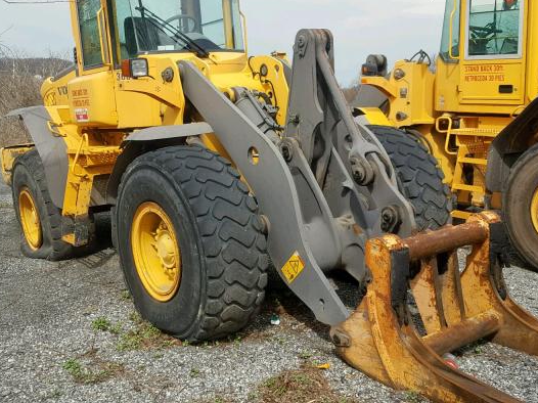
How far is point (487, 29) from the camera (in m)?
6.449
